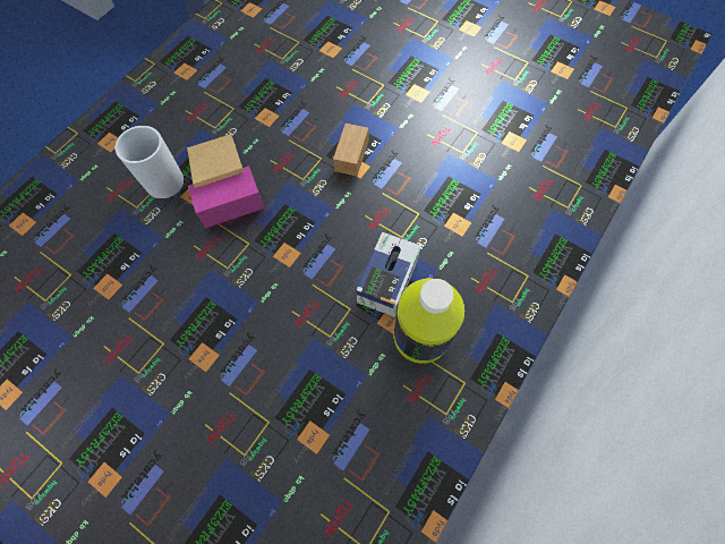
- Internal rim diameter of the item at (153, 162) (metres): 0.051
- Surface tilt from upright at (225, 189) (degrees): 90
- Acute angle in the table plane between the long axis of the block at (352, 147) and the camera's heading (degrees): 16
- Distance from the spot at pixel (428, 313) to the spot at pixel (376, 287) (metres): 0.112
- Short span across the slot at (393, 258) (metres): 0.010
